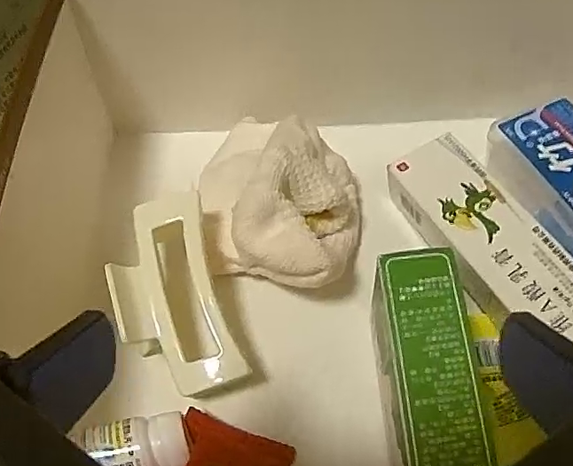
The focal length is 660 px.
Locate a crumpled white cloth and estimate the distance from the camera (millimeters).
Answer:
[291, 209], 301 millimeters

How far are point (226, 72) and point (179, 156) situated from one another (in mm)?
63

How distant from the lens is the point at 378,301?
285 millimetres

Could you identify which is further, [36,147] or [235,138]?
[235,138]

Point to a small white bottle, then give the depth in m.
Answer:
(129,439), 0.271 m

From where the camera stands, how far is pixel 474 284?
12.04 inches

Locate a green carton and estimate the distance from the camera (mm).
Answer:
(431,370), 250 mm

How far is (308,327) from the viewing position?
1.087 feet

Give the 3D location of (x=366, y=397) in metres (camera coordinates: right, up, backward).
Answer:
(0.038, -0.078, -0.310)

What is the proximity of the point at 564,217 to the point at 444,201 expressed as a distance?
62 millimetres

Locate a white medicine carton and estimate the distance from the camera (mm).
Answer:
(494, 246), 303 mm

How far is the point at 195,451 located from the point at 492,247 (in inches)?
6.44

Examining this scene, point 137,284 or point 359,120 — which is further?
point 359,120

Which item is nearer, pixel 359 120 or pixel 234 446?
pixel 234 446

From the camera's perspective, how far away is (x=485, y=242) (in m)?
0.306

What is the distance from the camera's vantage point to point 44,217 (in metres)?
0.276

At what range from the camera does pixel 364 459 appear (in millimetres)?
293

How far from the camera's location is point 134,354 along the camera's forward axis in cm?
32.6

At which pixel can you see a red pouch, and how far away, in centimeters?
[227, 463], 27.5 centimeters

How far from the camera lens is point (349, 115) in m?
0.389

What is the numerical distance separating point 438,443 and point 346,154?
0.648 ft

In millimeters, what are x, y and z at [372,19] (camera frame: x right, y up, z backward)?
(43, 108, -326)

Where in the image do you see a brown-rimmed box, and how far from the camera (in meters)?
(16,147), 0.248 meters
